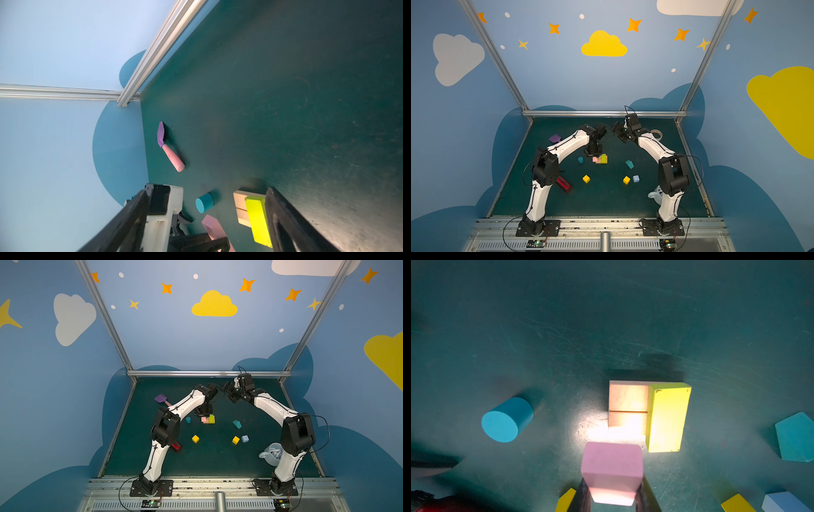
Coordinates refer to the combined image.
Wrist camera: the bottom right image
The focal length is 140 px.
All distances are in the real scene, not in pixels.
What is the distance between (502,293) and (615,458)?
0.478ft

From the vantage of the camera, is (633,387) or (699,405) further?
(699,405)

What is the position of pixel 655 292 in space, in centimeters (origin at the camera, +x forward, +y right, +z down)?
(11.4, 3.7, -8.2)

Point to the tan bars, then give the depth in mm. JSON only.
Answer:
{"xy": [628, 404], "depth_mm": 134}

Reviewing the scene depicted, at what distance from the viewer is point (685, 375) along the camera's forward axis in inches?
5.48

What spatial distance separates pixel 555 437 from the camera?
16.3 centimetres

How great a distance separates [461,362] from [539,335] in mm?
80

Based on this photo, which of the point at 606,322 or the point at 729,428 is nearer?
the point at 606,322

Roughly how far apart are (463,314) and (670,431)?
0.20 meters

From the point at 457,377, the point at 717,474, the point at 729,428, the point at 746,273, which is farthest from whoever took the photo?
the point at 717,474

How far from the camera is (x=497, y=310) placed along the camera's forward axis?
118 millimetres

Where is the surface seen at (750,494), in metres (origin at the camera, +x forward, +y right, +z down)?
(0.201, 0.204, 0.125)

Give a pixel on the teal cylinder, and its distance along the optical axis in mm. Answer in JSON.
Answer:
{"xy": [507, 420], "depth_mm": 120}

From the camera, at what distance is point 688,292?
0.377ft

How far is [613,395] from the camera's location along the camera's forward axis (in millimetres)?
131

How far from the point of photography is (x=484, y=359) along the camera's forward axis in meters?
0.13

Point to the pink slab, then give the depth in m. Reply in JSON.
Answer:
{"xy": [611, 469], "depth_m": 0.071}

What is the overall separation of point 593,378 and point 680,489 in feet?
0.62

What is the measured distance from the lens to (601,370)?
5.37 inches

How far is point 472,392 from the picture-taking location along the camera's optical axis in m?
0.14
